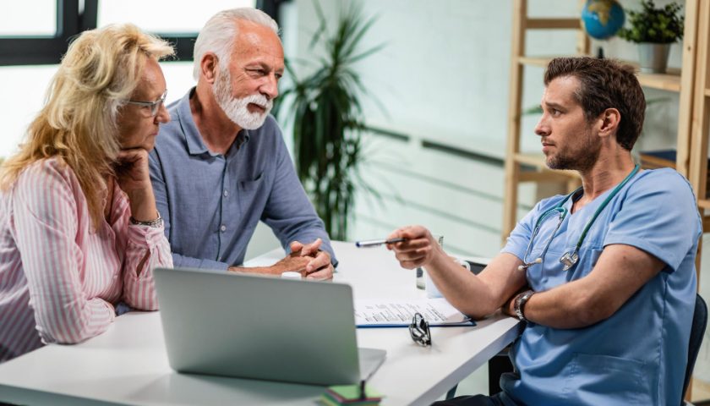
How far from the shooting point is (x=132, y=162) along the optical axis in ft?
7.09

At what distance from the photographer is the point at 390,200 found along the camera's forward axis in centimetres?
511

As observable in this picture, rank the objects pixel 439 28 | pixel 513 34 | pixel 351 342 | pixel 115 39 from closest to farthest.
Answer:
pixel 351 342
pixel 115 39
pixel 513 34
pixel 439 28

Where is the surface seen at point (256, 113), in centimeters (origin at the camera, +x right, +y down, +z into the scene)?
(-27, -24, 264)

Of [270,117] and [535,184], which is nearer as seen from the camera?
[270,117]

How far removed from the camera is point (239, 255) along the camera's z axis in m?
2.76

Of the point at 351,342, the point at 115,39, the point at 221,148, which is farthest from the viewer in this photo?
the point at 221,148

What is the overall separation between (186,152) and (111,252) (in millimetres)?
567

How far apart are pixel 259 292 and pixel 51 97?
0.68m

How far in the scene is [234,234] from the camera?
8.90 ft

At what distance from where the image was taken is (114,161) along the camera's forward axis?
2.10 meters

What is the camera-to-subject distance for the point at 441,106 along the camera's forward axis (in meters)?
4.74

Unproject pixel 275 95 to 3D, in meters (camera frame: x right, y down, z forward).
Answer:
(-0.21, -0.29, 2.64)

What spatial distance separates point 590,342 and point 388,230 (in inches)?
127

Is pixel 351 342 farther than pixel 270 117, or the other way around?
pixel 270 117

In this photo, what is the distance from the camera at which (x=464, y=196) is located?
182 inches

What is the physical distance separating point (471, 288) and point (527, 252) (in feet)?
0.60

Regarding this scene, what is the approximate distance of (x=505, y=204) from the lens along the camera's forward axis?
3.96m

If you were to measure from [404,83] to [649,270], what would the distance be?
313 cm

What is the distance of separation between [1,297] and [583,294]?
1171 mm

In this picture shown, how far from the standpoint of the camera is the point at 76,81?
6.50ft

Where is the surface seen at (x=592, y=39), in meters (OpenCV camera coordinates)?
(0.96, -0.66, 3.95)

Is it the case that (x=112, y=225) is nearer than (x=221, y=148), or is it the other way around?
(x=112, y=225)
